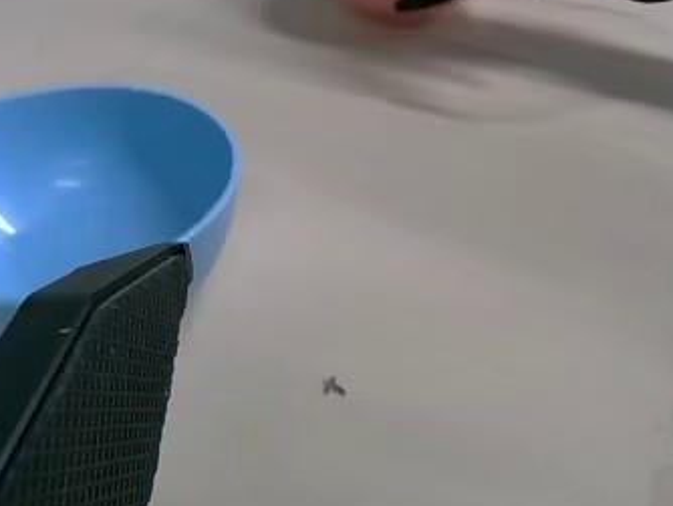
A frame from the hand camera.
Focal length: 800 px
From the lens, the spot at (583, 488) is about 9.9 in away.
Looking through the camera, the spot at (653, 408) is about 10.8 in away.
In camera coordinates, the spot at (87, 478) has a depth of 2.8 in.
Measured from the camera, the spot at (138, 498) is 3.4 in away.
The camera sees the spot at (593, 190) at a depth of 14.6 in.
